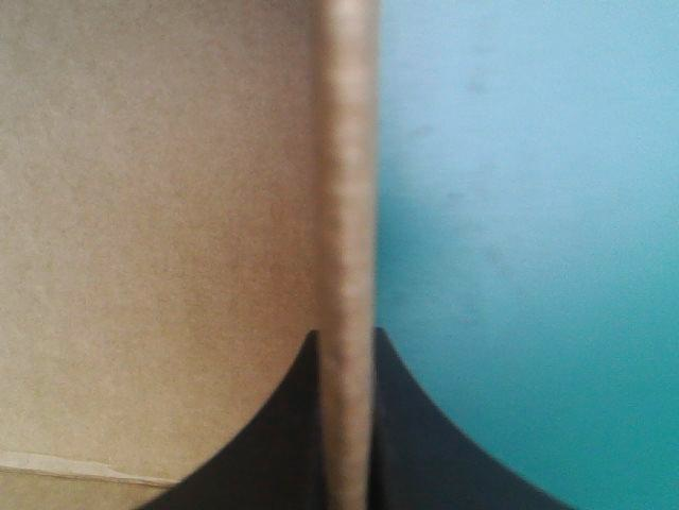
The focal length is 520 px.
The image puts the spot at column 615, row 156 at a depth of 19.9 cm.
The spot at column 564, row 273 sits 20.7 cm from the camera.
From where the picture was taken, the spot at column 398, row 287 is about 20.8 cm away.
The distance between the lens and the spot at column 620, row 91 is 19.5 cm.
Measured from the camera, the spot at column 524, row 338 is 21.1 cm away.
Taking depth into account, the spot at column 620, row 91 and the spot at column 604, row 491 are 16.2 cm apart.
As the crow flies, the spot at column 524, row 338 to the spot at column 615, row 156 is 7.8 cm.
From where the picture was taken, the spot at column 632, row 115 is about 19.7 cm away.
